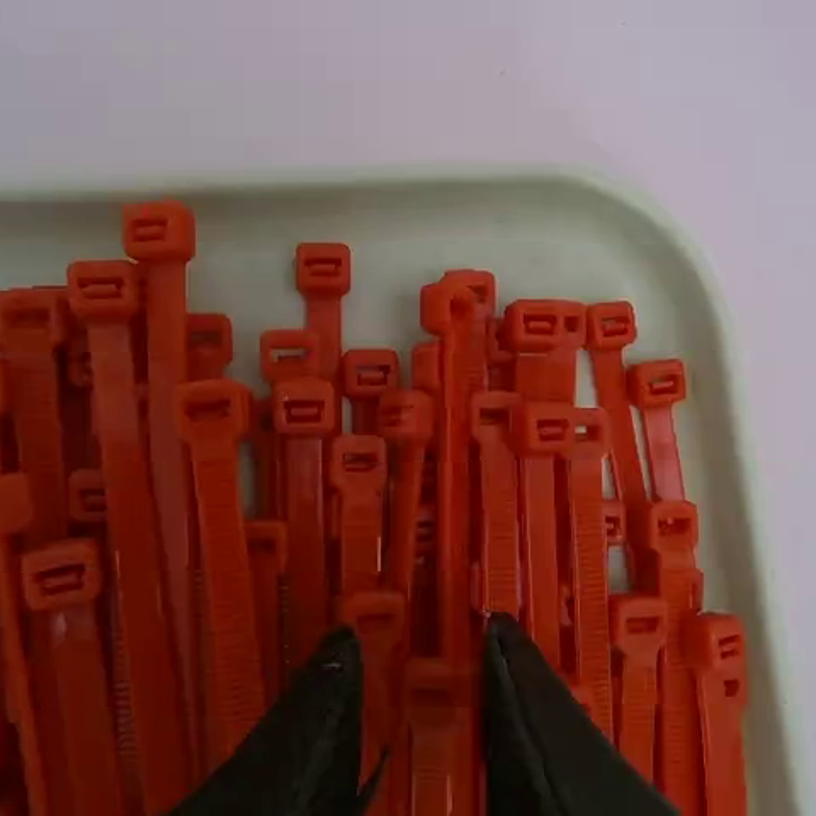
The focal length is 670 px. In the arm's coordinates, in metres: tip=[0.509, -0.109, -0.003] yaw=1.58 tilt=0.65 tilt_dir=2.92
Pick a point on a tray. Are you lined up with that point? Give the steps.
Tray: pixel (553, 237)
Going straight down, the gripper lands at: (416, 645)
Error right in the image ≈ 0.027 m
Error up in the image ≈ 0.072 m
Image right, in the arm's axes = (cos(yaw), sin(yaw)) = (cos(1.58), sin(1.58)) = (-0.009, 1.000)
Image up, in the arm's axes = (-sin(yaw), cos(yaw)) = (-1.000, -0.009)
Move = error right × image right + error up × image up = 0.027 × (-0.009, 1.000) + 0.072 × (-1.000, -0.009) = (-0.072, 0.026) m
Goal = tip + move = (0.509, -0.109) + (-0.072, 0.026) = (0.437, -0.083) m
Length of the move = √((-0.072)² + 0.026²) = 0.077 m
Lined up (within 0.02 m)? 0.077 ≥ 0.02, so no
